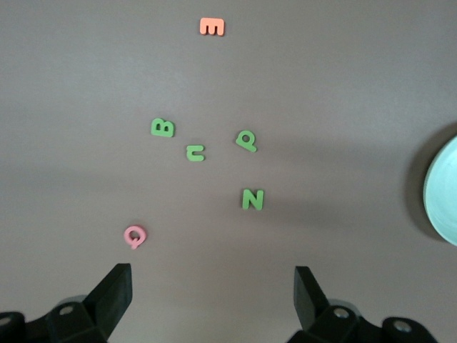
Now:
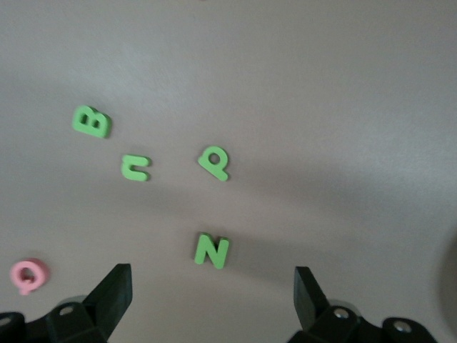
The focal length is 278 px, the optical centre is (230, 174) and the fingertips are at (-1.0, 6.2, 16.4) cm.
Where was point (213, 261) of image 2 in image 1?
[255, 206]
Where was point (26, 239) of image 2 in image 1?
[130, 212]
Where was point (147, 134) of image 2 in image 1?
[200, 130]
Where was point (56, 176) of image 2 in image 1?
[145, 167]
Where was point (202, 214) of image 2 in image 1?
[243, 176]
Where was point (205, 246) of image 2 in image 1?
[248, 196]
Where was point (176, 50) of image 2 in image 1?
[210, 72]
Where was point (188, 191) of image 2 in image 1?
[232, 162]
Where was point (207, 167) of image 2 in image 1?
[242, 145]
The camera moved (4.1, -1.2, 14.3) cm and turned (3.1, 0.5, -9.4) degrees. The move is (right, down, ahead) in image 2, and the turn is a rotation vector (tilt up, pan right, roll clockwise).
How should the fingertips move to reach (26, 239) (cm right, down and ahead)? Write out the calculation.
In image 1: (130, 212)
Lens distortion: small
Without the rotation = (130, 212) rotated by (-3.1, -0.5, 9.4) degrees = (120, 210)
Parallax in x = 120 - 26 = 94 px
Pixels from centre = 120 - 230 = -110 px
Depth = (focal length * move right - pixels from centre * move ahead) / parallax = (278 * 4.1 - (-110) * 14.3) / 94 = (1139.8 - (-1573)) / 94 = 2712.8 / 94 = 28.9 cm
Right of the camera ≈ -21.6 cm
Down from the camera ≈ 6.8 cm
Offset = (right, down, depth) - fingertips = (-21.6, 6.8, 28.9) - (-1.0, 6.2, 16.4) = (-20.6, 0.6, 12.5) cm
Would the fingertips close on that exact spot? no
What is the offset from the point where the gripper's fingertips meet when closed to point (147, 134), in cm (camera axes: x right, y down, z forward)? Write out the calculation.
In image 1: (200, 130)
Lens distortion: small
Without the rotation = (200, 130) rotated by (-3.1, -0.5, 9.4) degrees = (204, 141)
Parallax in x = 204 - 147 = 57 px
Pixels from centre = 204 - 230 = -26 px
Depth = (focal length * move right - pixels from centre * move ahead) / parallax = (278 * 4.1 - (-26) * 14.3) / 57 = (1139.8 - (-371.8)) / 57 = 1511.6 / 57 = 26.5 cm
Right of the camera = (x - centre x) * depth / focal length = (147 - 230) * 26.5 / 278 = -7.9 cm
Down from the camera = (y - centre y) * depth / focal length = (134 - 174) * 26.5 / 278 = -3.8 cm
Offset = (right, down, depth) - fingertips = (-7.9, -3.8, 26.5) - (-1.0, 6.2, 16.4) = (-6.9, -10.0, 10.1) cm
Would the fingertips close on that exact spot? no
